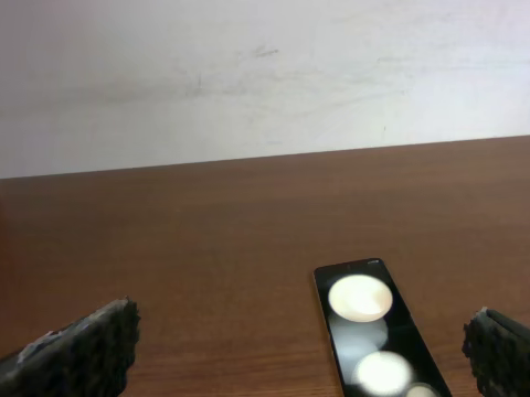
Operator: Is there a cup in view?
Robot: No, there isn't.
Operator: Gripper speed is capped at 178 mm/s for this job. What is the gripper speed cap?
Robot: 178 mm/s
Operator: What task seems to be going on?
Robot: Possibly reaching for the flat black object
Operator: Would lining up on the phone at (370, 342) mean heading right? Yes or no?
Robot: yes
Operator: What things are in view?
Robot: Black phone-like object, brown wooden surface, white wall, dark gripper fingers
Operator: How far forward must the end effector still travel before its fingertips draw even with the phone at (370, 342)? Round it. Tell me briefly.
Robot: The phone at (370, 342) is 13 cm ahead.
